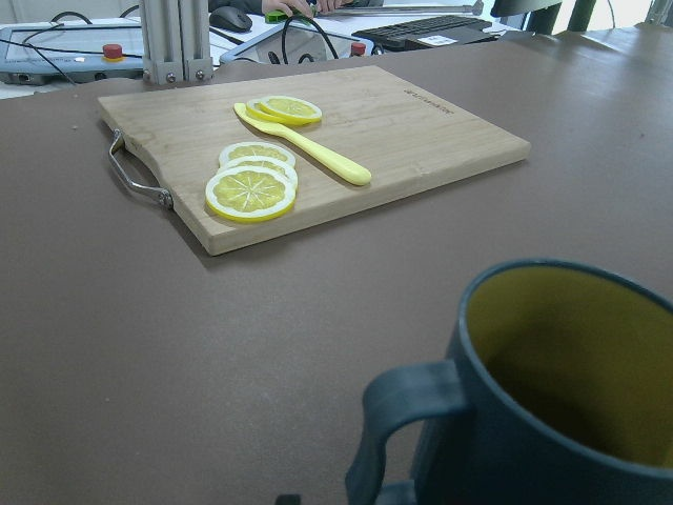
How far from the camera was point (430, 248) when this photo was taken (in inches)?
13.32

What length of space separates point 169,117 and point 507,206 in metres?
0.29

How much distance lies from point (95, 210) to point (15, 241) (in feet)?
0.17

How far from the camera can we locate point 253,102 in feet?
1.46

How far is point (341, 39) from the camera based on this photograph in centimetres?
104.1

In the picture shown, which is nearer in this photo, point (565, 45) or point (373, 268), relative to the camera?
point (373, 268)

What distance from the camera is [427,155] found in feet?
1.37

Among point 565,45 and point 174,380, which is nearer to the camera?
point 174,380

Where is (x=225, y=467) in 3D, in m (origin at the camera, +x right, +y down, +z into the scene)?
(-0.046, 0.087, 0.200)

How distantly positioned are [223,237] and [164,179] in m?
0.08

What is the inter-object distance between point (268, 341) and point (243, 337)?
1.4cm

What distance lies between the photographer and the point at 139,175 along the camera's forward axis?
0.37 meters

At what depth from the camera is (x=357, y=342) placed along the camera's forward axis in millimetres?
262

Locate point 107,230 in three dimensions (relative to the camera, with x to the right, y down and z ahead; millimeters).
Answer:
(-148, -16, 316)

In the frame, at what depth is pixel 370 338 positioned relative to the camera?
266 millimetres

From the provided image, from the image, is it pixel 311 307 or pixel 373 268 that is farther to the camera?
pixel 373 268

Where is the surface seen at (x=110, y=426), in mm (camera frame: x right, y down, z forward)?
(-97, 73, 209)

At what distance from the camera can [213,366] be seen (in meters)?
0.24

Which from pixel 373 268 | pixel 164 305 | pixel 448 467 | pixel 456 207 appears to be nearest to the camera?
pixel 448 467

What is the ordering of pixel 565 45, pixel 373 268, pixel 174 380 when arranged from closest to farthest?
1. pixel 174 380
2. pixel 373 268
3. pixel 565 45

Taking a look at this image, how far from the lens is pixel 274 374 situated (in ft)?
0.79

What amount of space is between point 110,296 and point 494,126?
0.39 m

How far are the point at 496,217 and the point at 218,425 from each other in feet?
0.87
